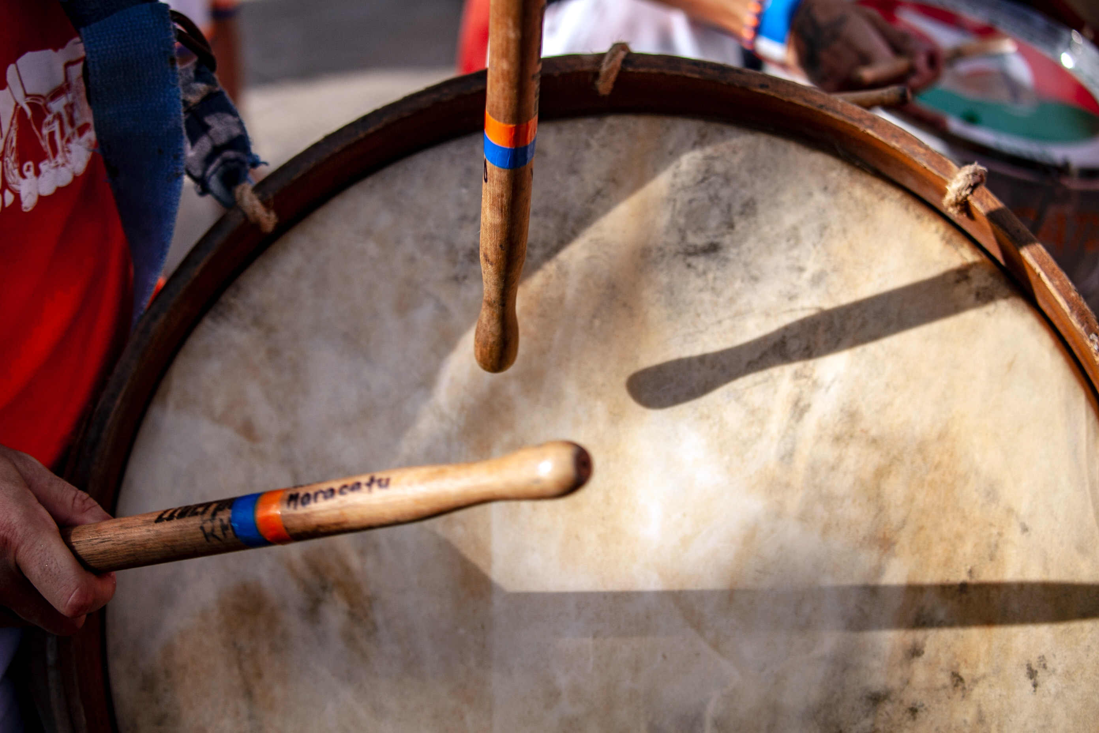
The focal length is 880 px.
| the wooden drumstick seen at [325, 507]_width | 2.7 cm. |
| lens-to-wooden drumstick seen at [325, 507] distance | 48.9 cm. |
